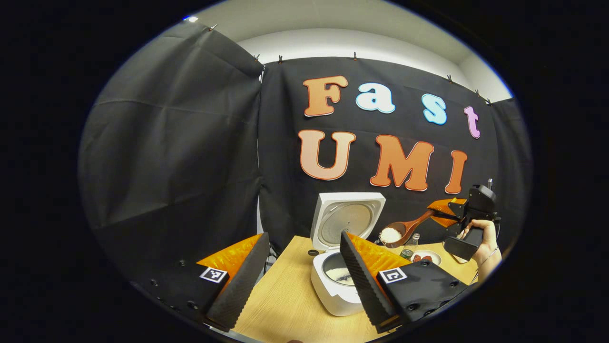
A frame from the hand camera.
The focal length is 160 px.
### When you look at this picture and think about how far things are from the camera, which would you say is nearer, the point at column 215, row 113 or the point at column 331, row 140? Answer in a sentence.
Checking the point at column 215, row 113 against the point at column 331, row 140, the one with less depth is the point at column 215, row 113.

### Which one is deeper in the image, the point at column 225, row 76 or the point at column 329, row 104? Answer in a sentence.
Of the point at column 329, row 104 and the point at column 225, row 76, the one with the larger depth is the point at column 329, row 104.

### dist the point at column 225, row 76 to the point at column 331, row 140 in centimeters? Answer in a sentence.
The actual distance between the point at column 225, row 76 and the point at column 331, row 140 is close to 74.8 centimeters.

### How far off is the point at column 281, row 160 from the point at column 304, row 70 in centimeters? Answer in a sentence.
Measured in 3D, the distance from the point at column 304, row 70 to the point at column 281, row 160 is 74.7 centimeters.

